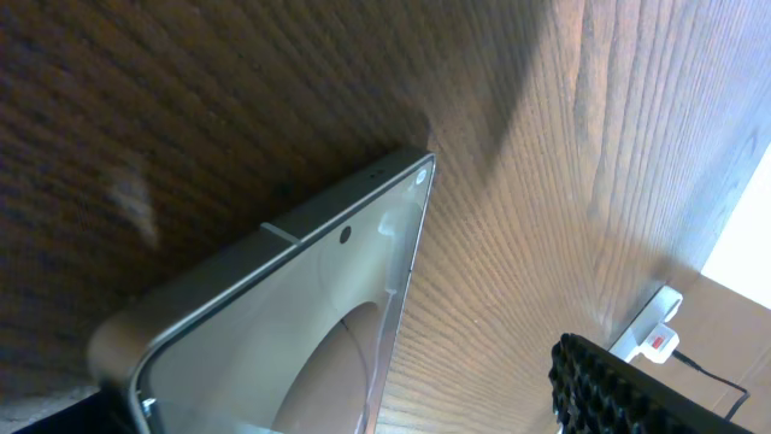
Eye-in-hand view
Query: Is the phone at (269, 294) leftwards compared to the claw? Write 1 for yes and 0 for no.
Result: 1
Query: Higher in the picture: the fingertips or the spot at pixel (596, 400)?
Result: the fingertips
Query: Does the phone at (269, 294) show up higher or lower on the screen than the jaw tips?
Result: higher
